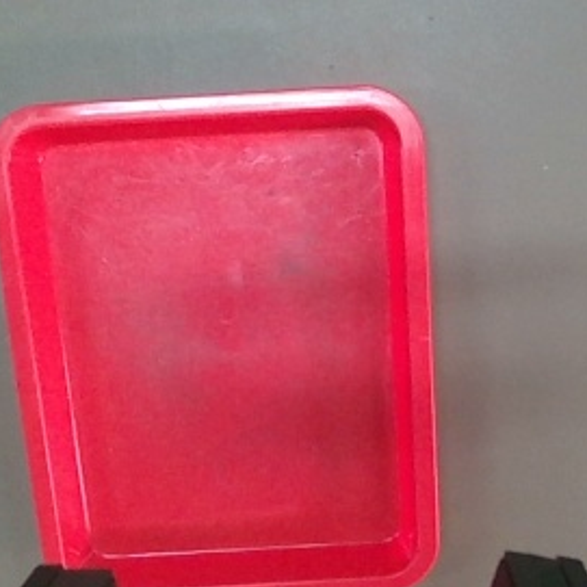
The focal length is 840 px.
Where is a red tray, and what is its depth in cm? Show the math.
Position in the image: (215, 256)
Edge pixels: (17, 360), (430, 337)
Size in the image = √((430 - 17)² + (360 - 337)²) = 414 px
Physical size ≈ 26.3 cm
Distance from the camera = focal length × physical size / size in the image = 840 × 26.3 / 414 = 53.4 cm
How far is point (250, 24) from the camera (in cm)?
51.8
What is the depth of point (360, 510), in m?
0.586
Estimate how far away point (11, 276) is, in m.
0.519
